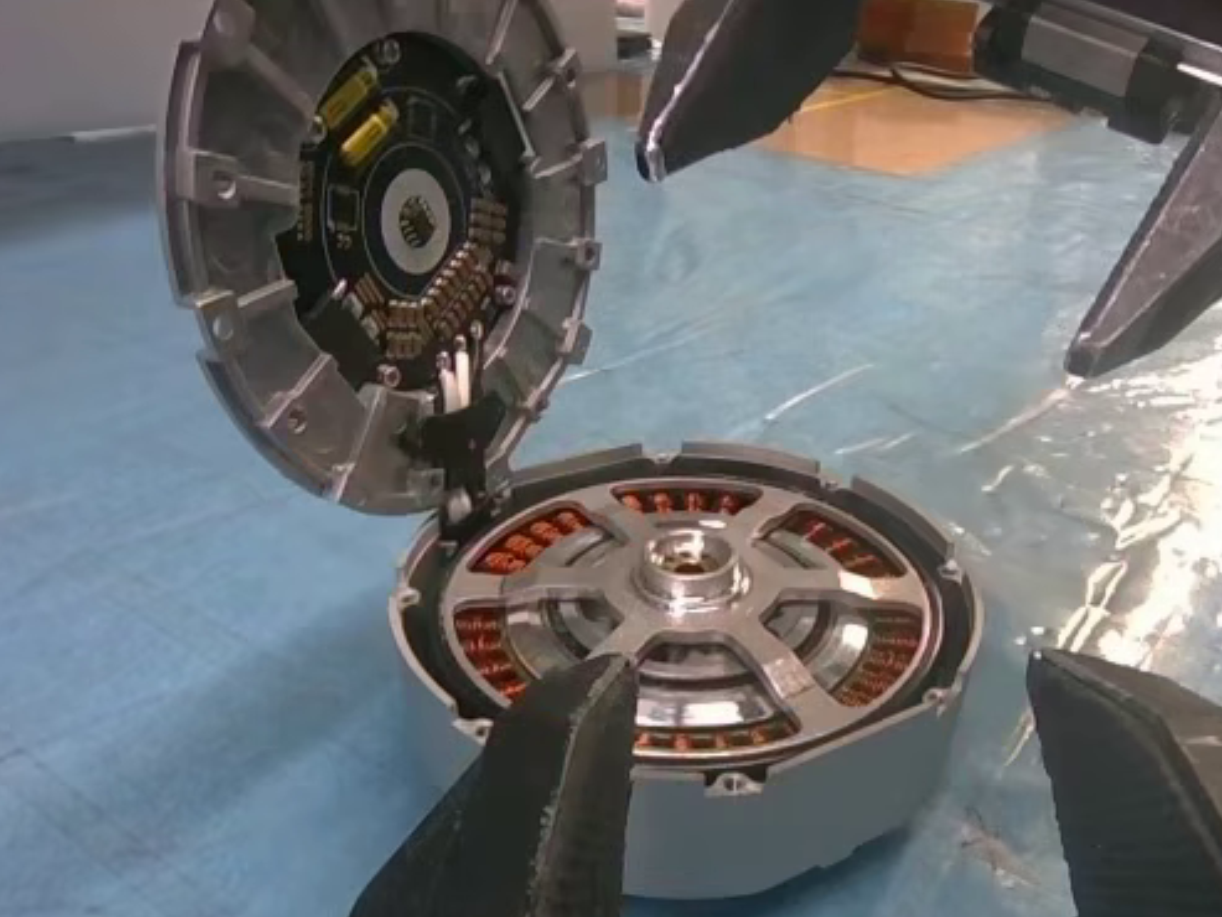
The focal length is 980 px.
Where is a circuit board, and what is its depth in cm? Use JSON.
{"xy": [395, 251], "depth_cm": 15.0}
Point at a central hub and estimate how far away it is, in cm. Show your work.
Position in the image: (687, 568)
Endpoints: (638, 567), (739, 567)
Size in pixels = 739 - 638 = 101 px
Physical size ~ 1.6 cm
Depth = focal length * physical size / size in pixels = 980 * 1.6 / 101 = 15.5 cm
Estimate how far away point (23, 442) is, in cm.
24.9
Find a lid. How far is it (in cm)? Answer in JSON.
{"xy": [380, 172], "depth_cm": 14.3}
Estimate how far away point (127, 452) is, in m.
0.246
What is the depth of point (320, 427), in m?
0.138
